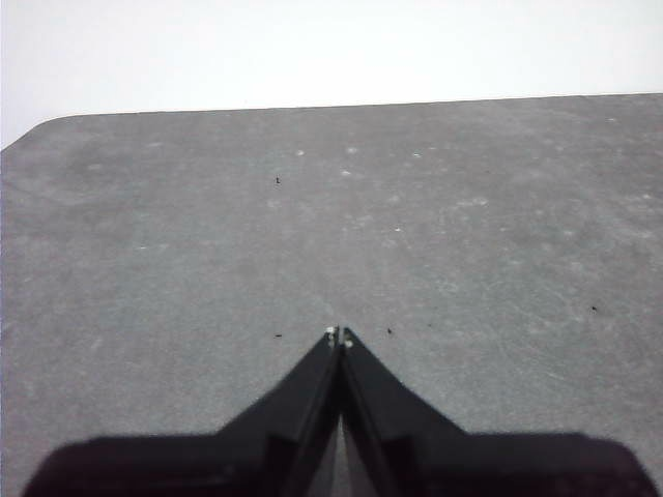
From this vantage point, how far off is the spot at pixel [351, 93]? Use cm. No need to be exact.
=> That's 74 cm.
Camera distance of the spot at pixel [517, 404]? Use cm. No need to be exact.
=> Roughly 26 cm.
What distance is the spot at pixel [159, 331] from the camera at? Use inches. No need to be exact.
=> That's 12 in.
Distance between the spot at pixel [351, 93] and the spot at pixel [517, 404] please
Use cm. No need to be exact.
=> 58 cm
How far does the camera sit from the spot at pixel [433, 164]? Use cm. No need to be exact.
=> Estimated at 55 cm.
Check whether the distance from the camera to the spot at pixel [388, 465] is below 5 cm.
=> no
